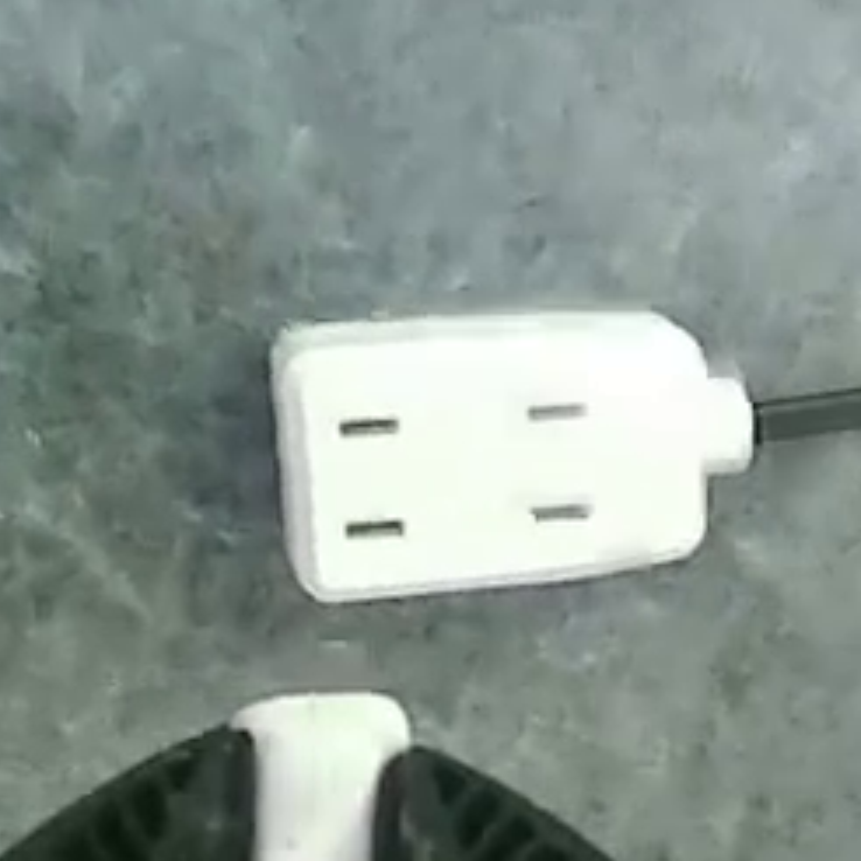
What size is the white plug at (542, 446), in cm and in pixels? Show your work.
Actual span ≈ 5.6 cm
Edge pixels: (280, 467), (751, 430)
Span in pixels = √((751 - 280)² + (467 - 430)²) = 472 px
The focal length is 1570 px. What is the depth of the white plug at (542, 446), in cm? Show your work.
Depth = focal length × actual span / span in pixels = 1570 × 5.6 / 472 = 18.6 cm
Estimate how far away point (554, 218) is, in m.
0.19
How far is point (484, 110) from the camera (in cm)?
18.4
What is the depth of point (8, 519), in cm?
19.2
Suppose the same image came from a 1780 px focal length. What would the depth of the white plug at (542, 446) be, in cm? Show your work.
Depth = focal length × actual span / span in pixels = 1780 × 5.6 / 472 = 21.1 cm
